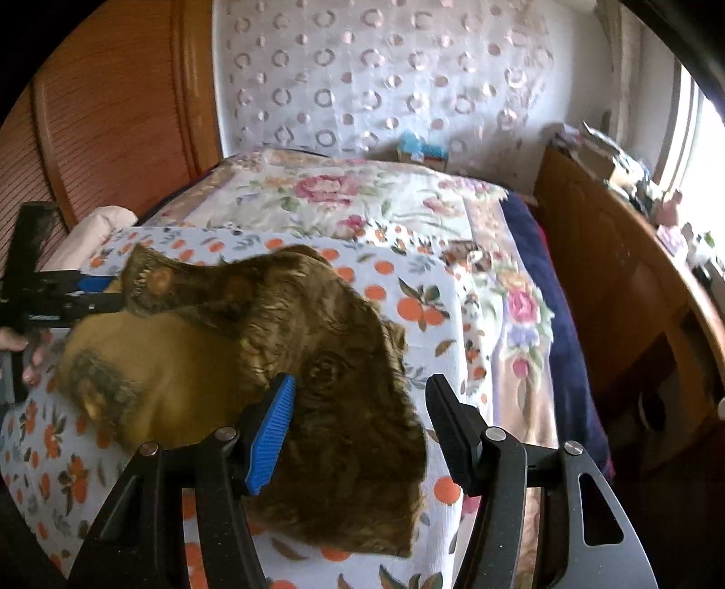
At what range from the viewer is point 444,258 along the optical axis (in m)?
0.73

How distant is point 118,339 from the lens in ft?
0.60

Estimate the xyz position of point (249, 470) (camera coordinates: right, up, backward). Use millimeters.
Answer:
(-30, -43, -63)

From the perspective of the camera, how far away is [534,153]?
4.666 ft

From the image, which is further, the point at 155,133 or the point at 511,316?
the point at 155,133

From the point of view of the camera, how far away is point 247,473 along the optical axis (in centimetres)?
6.2

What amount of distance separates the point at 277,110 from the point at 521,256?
182.8cm

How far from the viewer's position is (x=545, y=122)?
1238 millimetres

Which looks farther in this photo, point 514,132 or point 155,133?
point 514,132

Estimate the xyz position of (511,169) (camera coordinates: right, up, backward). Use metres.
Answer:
(1.036, 0.967, -1.558)

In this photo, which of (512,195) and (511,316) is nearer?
(511,316)

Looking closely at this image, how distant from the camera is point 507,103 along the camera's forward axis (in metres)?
1.23

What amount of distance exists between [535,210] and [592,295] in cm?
82.0

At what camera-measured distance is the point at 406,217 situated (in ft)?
2.90

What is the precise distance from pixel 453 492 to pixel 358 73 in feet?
6.56

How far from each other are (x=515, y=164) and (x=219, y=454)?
209.5 cm

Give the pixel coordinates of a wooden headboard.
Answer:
(113, 113)

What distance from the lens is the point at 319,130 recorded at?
5.436 feet
